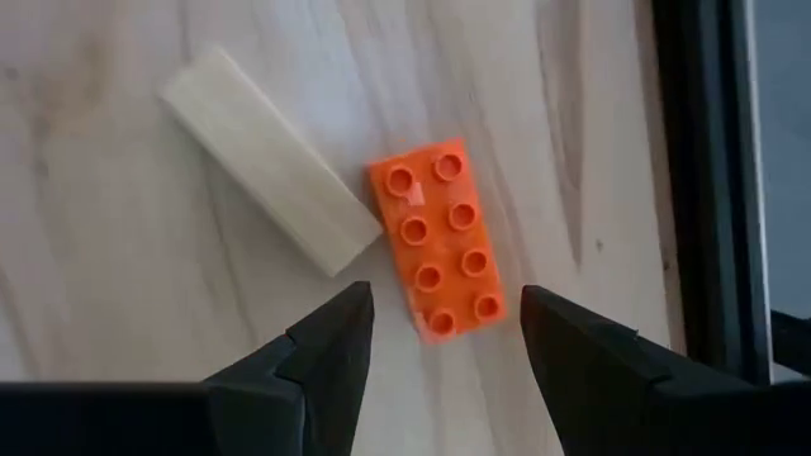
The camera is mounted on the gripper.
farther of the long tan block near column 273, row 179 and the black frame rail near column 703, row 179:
The black frame rail.
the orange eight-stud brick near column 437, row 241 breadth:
3cm.
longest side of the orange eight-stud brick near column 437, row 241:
6cm.
